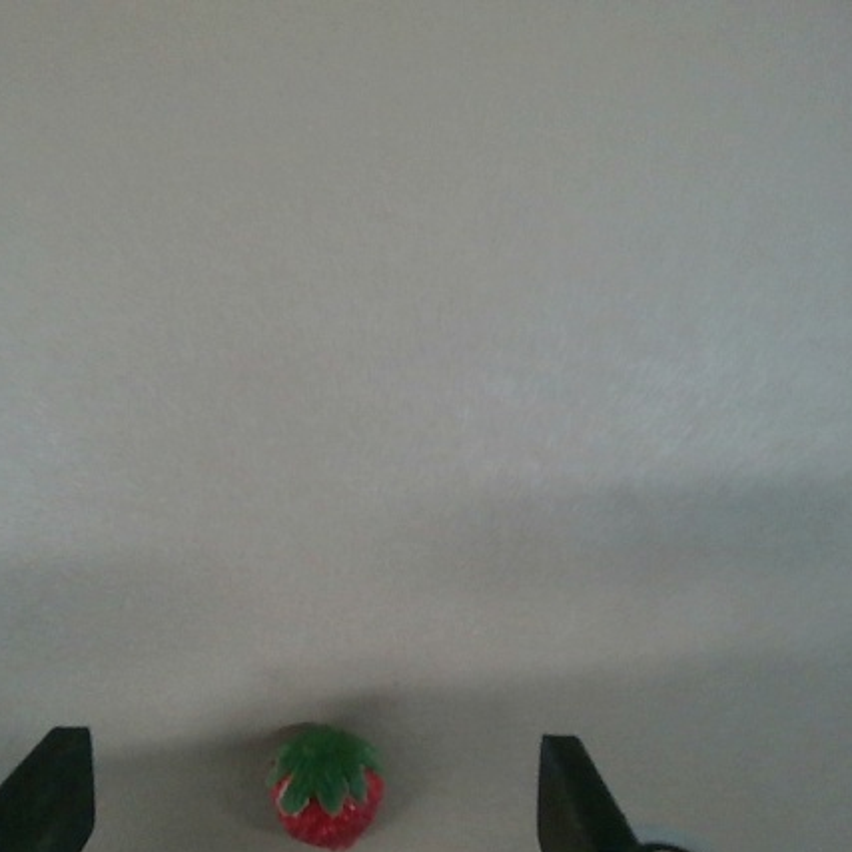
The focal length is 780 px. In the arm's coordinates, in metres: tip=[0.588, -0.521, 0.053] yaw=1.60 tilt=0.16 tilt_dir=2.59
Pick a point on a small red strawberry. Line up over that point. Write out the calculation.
Small red strawberry: at (326, 783)
Spot straight below the gripper: (311, 714)
Gap right in the picture ≈ 0.003 m
Gap up in the picture ≈ -0.012 m
Picture right, in the arm's axes = (cos(yaw), sin(yaw)) = (cos(1.60), sin(1.60)) = (-0.029, 1.000)
Picture up, in the arm's axes = (-sin(yaw), cos(yaw)) = (-1.000, -0.029)
Move = gap right * picture right + gap up * picture up = 0.003 * (-0.029, 1.000) + (-0.012) * (-1.000, -0.029) = (0.012, 0.003) m
New position = tip + move = (0.588, -0.521) + (0.012, 0.003) = (0.600, -0.518) m
Length of the move = sqrt(0.012^2 + 0.003^2) = 0.012 m
Lined up to begin with (within 0.02 m)? 0.012 < 0.02, so yes
